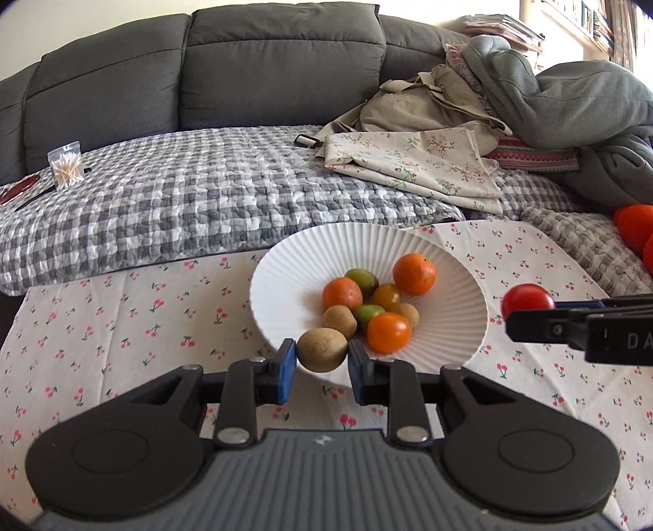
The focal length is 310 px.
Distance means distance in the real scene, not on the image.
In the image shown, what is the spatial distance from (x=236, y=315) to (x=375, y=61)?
2.749 feet

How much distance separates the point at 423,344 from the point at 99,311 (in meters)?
0.334

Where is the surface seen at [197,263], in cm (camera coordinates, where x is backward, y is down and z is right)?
(-33.5, -1.3, -14.6)

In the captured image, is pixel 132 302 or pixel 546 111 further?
pixel 546 111

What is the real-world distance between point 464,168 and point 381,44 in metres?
0.560

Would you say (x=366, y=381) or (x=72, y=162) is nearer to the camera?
(x=366, y=381)

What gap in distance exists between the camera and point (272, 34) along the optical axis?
65.2 centimetres

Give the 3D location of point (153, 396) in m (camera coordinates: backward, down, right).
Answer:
(-0.076, 0.036, -0.051)

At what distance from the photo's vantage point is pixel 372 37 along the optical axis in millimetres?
700

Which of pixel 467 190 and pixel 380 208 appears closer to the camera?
pixel 380 208

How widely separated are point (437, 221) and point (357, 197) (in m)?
0.118

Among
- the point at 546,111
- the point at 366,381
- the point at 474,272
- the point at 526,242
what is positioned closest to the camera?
the point at 366,381

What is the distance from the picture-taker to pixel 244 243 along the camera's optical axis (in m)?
0.353

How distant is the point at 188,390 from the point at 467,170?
1.821 ft

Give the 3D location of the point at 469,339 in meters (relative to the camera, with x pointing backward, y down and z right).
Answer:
(-0.224, 0.053, 0.120)

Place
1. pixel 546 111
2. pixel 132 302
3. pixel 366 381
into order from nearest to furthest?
pixel 366 381 < pixel 132 302 < pixel 546 111

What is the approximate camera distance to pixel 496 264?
1.192ft

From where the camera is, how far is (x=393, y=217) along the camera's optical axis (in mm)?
399

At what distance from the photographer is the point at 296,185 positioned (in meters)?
0.399

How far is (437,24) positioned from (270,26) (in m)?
0.732

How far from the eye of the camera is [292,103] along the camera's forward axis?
0.708m

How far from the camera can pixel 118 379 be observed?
21.3 centimetres

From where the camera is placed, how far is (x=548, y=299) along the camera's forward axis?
5.64 inches
